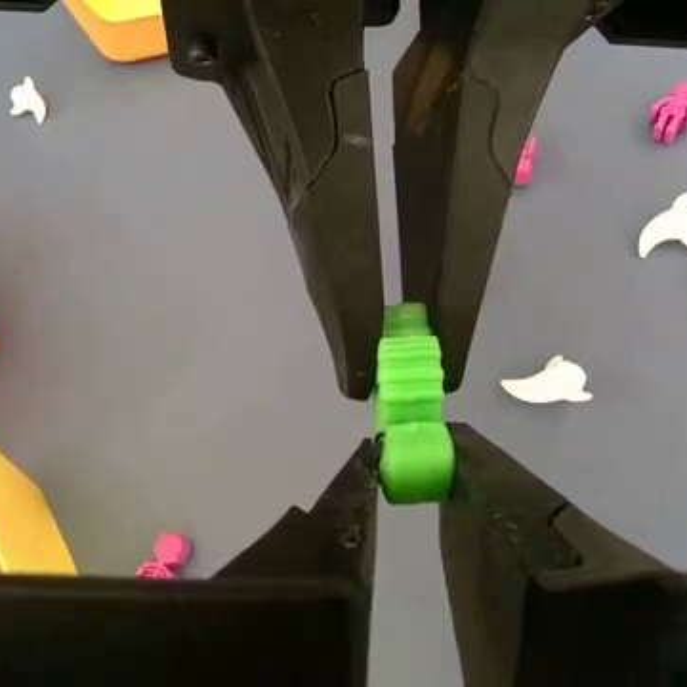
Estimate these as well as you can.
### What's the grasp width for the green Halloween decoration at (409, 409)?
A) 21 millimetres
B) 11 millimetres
B) 11 millimetres

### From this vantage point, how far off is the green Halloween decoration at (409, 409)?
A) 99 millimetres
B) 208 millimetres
A) 99 millimetres

